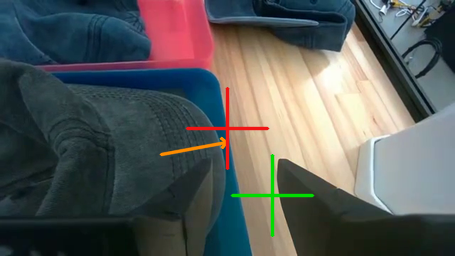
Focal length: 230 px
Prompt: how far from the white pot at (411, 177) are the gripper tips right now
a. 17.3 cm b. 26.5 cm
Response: a. 17.3 cm

